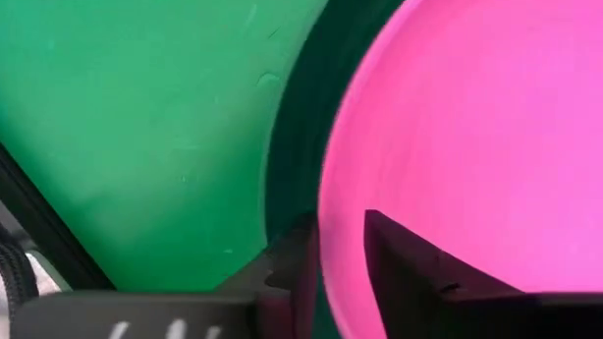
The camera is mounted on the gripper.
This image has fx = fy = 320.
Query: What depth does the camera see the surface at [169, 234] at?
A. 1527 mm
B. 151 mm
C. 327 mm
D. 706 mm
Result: B.
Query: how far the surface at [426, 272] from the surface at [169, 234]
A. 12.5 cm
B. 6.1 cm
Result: A.
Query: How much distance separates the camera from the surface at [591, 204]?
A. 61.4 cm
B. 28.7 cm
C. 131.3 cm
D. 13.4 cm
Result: D.
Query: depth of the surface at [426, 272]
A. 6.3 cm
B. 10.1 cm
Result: A.
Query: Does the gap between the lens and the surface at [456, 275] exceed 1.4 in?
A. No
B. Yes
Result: B.
